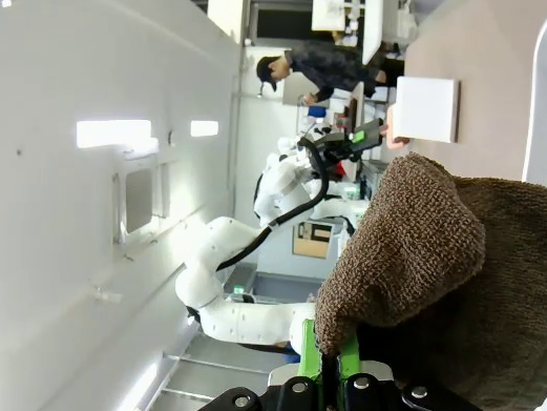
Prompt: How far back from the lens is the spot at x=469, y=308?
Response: It's 0.12 m away.

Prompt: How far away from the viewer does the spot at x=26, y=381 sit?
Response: It's about 1.73 m away.

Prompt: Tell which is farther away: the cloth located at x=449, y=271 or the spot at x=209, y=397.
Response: I'd go with the spot at x=209, y=397.

